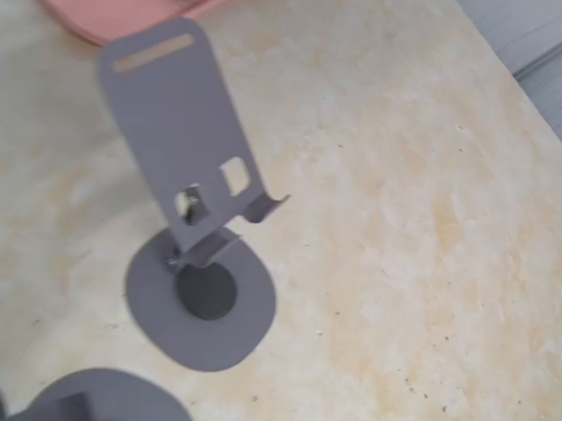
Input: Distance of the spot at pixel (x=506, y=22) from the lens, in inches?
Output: 21.8
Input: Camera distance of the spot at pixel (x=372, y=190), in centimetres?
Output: 36.5
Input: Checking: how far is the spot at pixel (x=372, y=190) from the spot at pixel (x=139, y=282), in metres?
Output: 0.191
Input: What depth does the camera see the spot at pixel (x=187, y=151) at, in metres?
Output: 0.207
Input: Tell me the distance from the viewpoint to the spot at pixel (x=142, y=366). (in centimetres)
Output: 23.9
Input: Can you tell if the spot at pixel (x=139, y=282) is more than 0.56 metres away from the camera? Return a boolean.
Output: false
